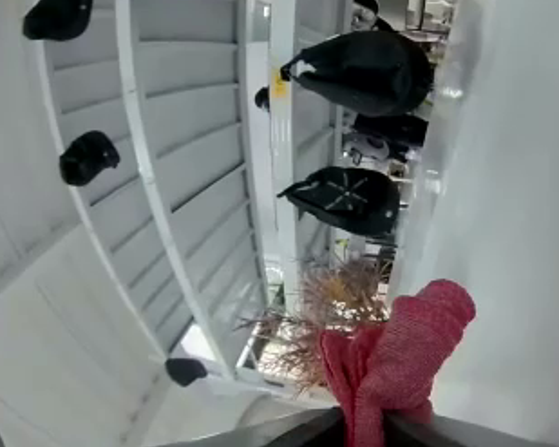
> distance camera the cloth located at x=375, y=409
Approx. 8.0 centimetres
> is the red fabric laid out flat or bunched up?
it's bunched up and crumpled.
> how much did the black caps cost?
i can't tell what the caps cost from a photo.
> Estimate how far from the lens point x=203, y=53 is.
Approx. 95.8 centimetres
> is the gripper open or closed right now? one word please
closed
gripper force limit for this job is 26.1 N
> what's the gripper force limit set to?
26.1 N
